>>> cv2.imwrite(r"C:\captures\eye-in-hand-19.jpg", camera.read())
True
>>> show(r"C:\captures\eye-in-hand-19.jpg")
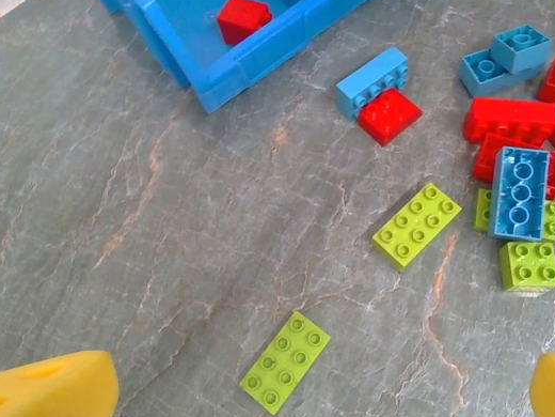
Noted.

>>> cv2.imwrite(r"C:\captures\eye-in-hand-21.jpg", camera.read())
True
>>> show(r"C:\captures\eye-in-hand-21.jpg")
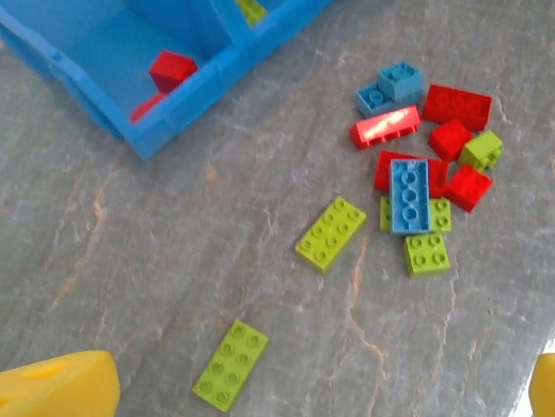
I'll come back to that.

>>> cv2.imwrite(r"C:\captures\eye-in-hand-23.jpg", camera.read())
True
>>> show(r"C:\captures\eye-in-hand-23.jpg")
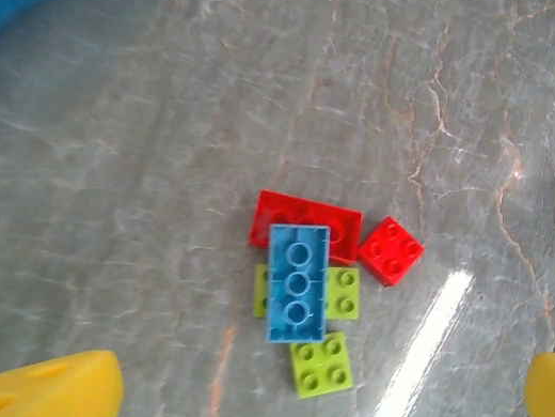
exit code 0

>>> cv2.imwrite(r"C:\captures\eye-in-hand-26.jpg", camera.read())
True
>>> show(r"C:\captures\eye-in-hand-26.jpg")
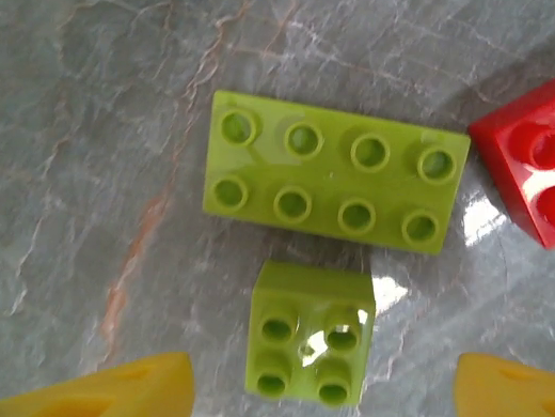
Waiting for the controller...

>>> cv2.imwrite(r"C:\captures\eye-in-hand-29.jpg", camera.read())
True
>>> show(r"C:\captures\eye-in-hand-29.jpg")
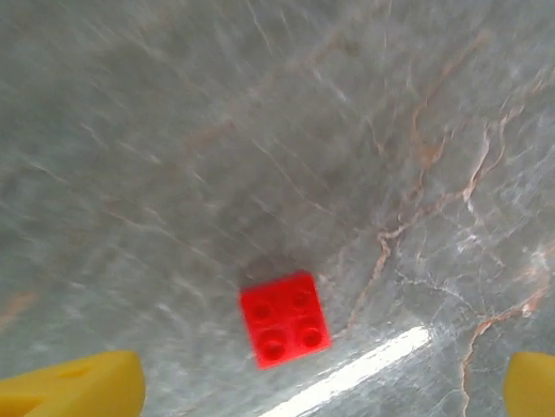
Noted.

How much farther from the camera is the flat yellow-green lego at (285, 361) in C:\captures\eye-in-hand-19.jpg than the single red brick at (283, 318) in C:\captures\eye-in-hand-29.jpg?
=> 11.8 cm.
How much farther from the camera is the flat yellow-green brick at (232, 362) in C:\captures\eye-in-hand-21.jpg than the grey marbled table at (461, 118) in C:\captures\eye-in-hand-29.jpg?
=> 12.5 cm.
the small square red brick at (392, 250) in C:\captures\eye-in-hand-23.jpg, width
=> 3.3 cm.
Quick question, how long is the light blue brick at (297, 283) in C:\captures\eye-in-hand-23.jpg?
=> 6.4 cm.
